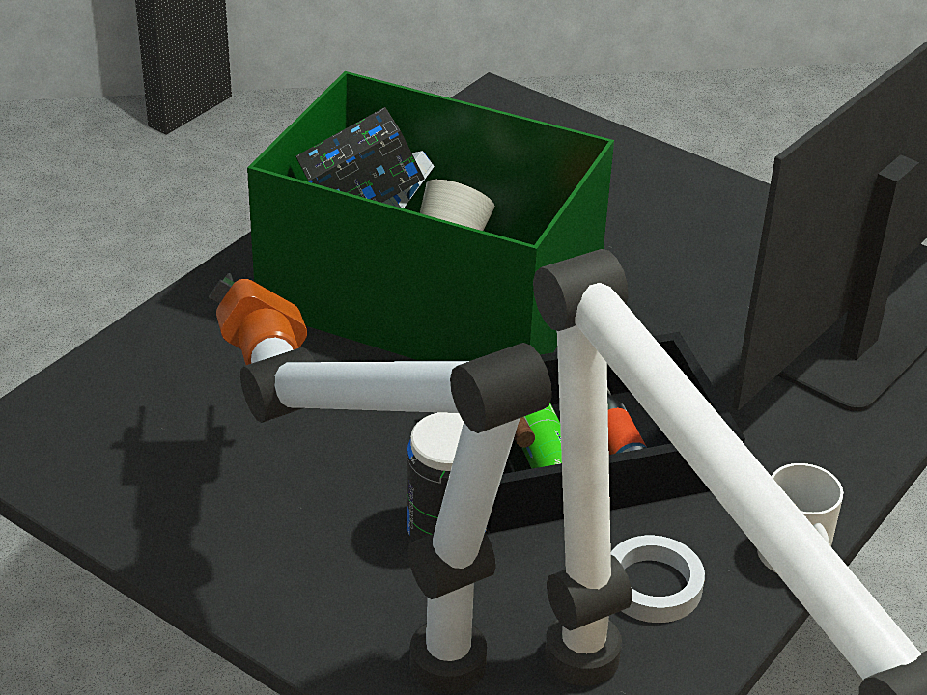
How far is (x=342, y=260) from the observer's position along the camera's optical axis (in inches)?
82.40

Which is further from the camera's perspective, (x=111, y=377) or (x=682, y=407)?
(x=111, y=377)

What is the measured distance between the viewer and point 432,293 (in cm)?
206.4

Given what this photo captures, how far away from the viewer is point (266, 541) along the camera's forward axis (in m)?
1.89

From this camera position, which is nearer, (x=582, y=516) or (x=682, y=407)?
(x=682, y=407)

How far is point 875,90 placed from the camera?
1.87 meters

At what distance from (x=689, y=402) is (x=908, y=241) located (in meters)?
0.89

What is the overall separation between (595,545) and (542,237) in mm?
456

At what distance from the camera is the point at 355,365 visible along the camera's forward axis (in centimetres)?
159.4

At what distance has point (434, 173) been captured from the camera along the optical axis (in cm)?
228.7

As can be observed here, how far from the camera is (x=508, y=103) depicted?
262.7cm

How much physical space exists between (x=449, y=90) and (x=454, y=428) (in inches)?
94.67

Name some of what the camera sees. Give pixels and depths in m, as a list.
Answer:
- box (363, 159): 2.111 m
- monitor (842, 248): 2.009 m

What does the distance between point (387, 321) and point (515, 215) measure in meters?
0.26

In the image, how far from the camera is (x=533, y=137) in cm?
218.5

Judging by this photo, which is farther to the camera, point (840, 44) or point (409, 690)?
point (840, 44)

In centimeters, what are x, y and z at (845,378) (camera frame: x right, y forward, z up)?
(47.5, 212.0, -3.9)

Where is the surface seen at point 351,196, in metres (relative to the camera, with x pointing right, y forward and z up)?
(-0.133, 2.028, 0.180)
